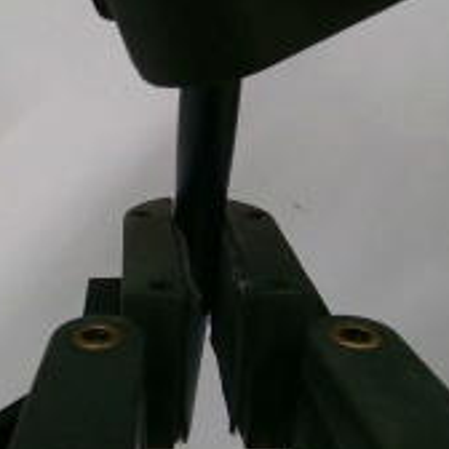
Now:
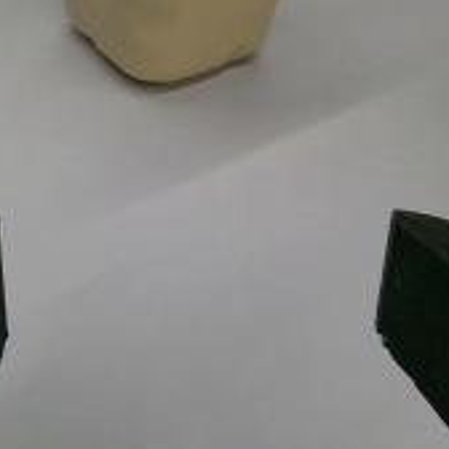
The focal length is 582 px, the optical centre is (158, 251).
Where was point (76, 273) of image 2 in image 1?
out of view
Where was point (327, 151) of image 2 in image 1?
out of view
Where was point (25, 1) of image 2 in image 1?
out of view
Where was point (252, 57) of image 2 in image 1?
out of view
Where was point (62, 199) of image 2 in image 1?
out of view
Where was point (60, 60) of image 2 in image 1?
out of view
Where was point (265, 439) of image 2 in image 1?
out of view
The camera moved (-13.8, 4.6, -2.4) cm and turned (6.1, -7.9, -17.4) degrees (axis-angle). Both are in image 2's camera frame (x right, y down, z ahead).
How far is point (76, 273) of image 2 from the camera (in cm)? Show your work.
In image 1: out of view, so can't triangulate
Depth by eye ≈ 19.9 cm
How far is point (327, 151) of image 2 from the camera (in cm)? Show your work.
In image 1: out of view, so can't triangulate
Depth by eye ≈ 25.5 cm
